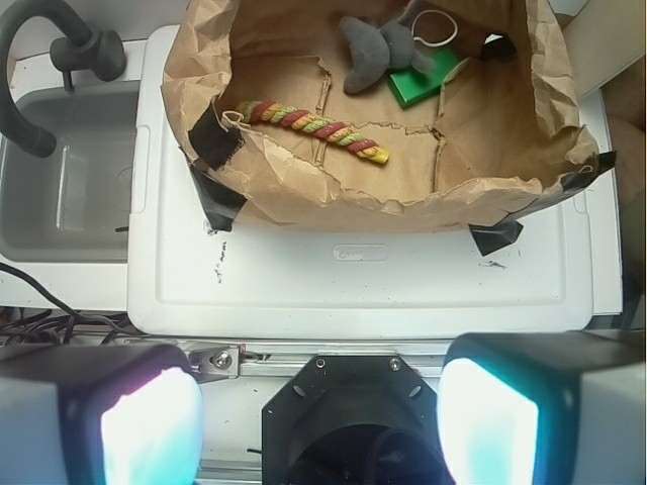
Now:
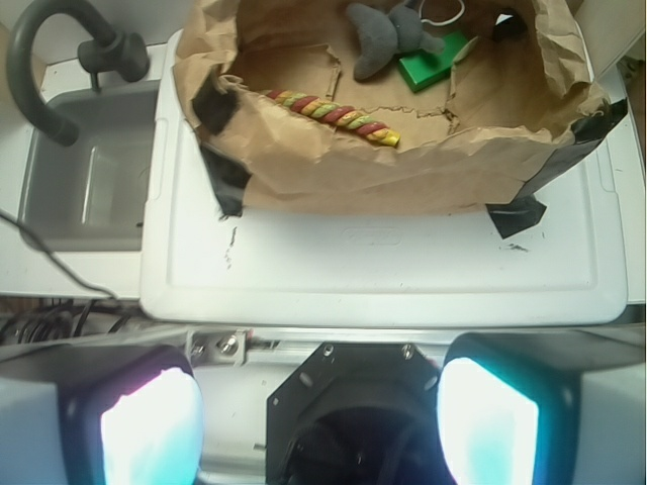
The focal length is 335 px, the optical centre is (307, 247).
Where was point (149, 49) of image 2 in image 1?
[125, 45]
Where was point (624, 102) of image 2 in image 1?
[611, 153]
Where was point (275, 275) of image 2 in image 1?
[266, 290]
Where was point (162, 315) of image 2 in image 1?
[152, 331]
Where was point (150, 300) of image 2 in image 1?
[138, 316]
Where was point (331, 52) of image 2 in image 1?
[321, 64]
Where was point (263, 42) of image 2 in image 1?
[251, 48]
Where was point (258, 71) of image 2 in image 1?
[245, 78]
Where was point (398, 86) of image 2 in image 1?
[388, 101]
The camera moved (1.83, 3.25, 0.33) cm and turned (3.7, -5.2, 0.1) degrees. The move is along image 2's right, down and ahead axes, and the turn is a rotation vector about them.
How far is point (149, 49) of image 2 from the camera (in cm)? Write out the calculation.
Match in image 1: (125, 45)
Lens distortion: too large to triangulate
Depth by eye ≈ 35.4 cm
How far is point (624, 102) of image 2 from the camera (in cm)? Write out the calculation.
Match in image 1: (611, 153)
Lens distortion: too large to triangulate
Depth by eye ≈ 14.6 cm
